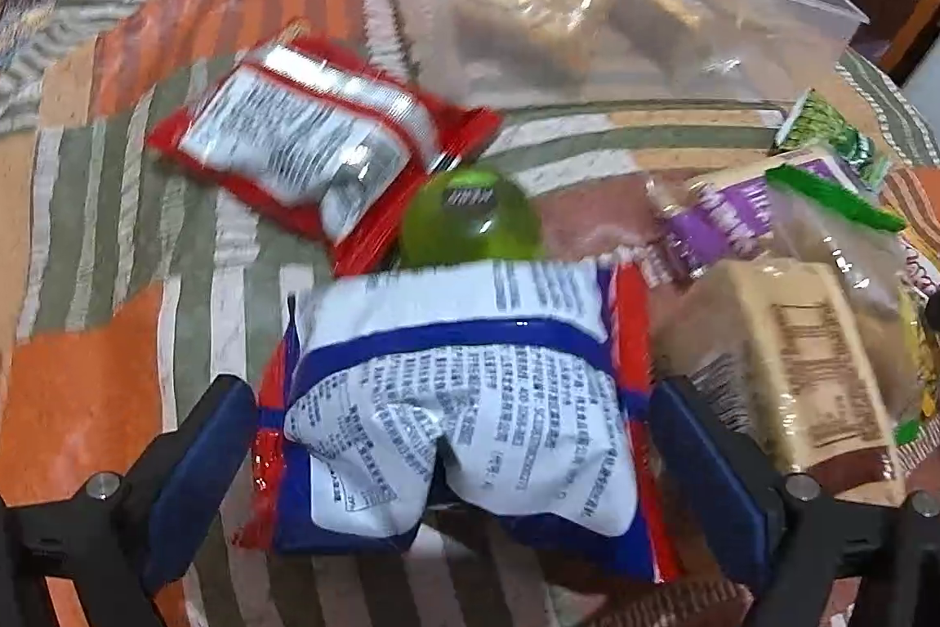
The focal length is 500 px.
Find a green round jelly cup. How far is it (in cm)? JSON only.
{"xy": [472, 216], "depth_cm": 14.0}
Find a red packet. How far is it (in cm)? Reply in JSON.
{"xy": [323, 138], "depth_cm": 16.4}
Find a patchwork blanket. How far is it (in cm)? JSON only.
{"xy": [70, 285], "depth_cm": 18.0}
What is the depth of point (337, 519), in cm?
9.0
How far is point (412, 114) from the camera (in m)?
0.171
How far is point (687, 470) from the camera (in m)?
0.083
